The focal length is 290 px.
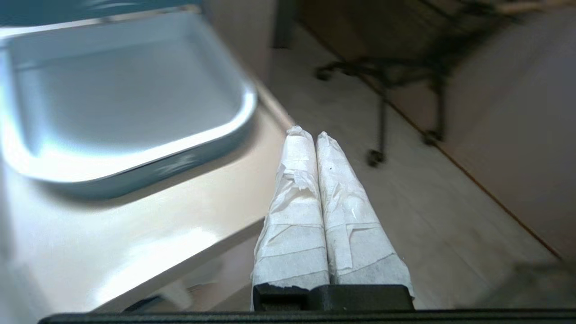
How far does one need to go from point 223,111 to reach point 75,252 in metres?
0.32

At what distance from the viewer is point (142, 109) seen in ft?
1.72

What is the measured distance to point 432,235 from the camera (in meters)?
1.52

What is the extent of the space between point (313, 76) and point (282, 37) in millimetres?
380

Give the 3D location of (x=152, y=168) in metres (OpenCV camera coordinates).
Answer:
(-0.199, 0.008, 0.422)

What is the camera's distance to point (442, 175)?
1747 mm

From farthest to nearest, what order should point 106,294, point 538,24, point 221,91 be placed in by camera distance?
point 538,24
point 221,91
point 106,294

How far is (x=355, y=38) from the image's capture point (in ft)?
6.49

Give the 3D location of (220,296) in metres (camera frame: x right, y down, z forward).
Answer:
(-0.196, 0.381, 0.827)

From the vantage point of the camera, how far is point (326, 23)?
7.011 ft

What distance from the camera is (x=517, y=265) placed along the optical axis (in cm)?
150.9

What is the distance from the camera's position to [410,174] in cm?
170.9

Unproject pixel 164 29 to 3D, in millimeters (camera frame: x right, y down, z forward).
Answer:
(-275, -292, 641)

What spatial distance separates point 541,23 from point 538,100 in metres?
0.32

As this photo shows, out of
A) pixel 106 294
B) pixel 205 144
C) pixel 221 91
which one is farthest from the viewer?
pixel 221 91

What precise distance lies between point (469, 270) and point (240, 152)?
1.47 meters

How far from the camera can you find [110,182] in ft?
1.30

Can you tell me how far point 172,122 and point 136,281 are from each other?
274 mm

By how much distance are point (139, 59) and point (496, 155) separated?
5.646 ft

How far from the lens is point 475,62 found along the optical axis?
1.43 metres

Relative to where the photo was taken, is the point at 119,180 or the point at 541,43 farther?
the point at 541,43

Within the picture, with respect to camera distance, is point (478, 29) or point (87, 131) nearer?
point (87, 131)

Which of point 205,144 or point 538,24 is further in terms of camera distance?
point 538,24
